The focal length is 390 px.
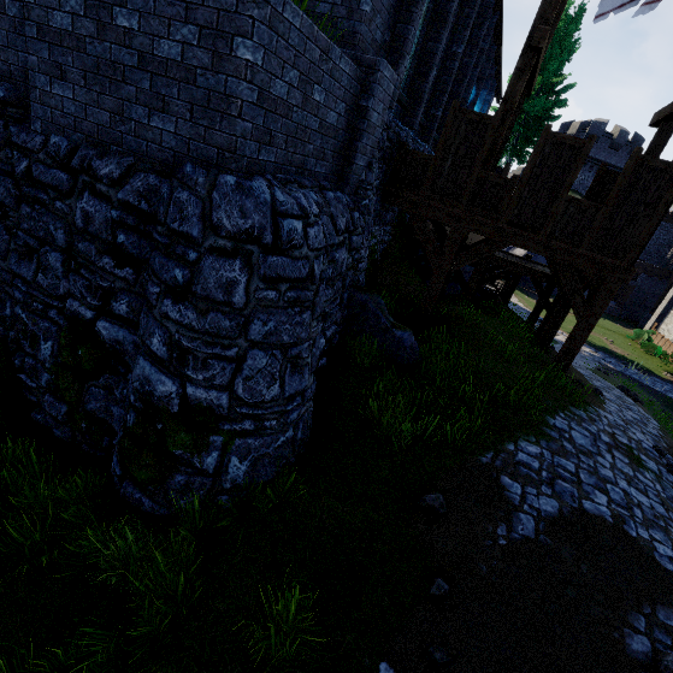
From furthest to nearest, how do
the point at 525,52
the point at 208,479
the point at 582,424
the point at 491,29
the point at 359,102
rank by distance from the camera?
1. the point at 491,29
2. the point at 525,52
3. the point at 582,424
4. the point at 359,102
5. the point at 208,479

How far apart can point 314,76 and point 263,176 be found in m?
1.71

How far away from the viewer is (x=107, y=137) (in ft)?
17.4

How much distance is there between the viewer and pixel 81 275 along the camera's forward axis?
5718 mm

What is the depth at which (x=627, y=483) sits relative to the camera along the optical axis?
6569mm

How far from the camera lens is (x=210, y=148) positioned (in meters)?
4.79

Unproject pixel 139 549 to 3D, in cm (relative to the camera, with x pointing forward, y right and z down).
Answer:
(454, -240, 259)

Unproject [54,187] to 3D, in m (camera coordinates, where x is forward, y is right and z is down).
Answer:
(5.59, -4.02, -2.12)

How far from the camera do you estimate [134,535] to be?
4.47 meters

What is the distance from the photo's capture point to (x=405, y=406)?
6834 mm

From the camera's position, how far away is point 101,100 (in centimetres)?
518

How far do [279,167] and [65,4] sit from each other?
314 cm

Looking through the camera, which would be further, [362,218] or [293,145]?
[362,218]

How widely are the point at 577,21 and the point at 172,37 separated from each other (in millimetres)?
32110

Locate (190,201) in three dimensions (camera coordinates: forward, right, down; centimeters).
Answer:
(459, -171, -157)

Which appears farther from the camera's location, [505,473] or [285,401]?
[505,473]

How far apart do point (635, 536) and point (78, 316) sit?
29.0 feet

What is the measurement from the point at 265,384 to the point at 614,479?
20.2ft

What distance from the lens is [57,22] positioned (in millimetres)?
5094

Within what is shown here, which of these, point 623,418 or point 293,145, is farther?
point 623,418

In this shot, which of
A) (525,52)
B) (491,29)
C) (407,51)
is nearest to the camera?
(525,52)

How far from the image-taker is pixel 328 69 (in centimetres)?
581

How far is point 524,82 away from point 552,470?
824 cm
